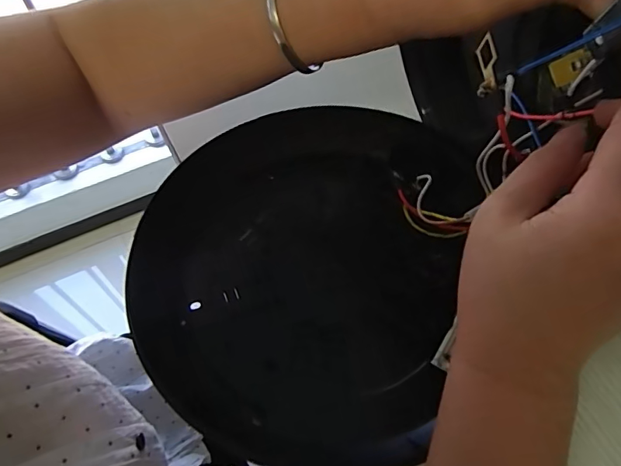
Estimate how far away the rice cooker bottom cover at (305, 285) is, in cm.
30.5
